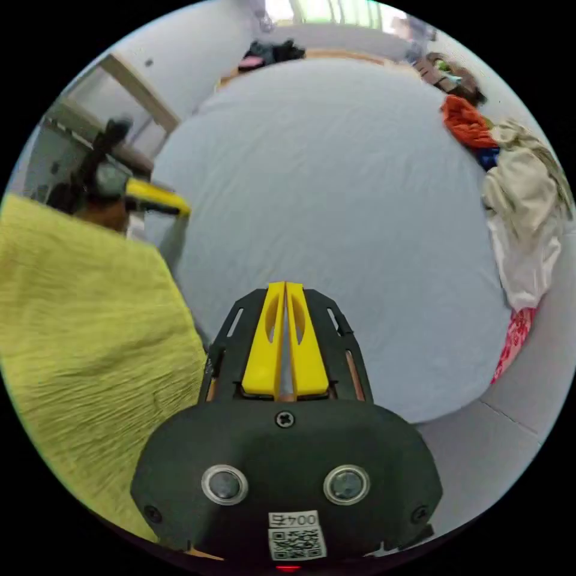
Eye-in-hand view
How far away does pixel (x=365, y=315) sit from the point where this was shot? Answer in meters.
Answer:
0.237 meters
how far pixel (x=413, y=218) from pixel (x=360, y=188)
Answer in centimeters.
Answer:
11.1 centimeters
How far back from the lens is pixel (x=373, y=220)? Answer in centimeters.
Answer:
23.7 centimeters
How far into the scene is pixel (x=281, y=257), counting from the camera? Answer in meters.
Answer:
0.253 meters
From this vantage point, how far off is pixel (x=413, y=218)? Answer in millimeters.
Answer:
232 millimeters
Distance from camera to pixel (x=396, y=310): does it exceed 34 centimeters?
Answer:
No
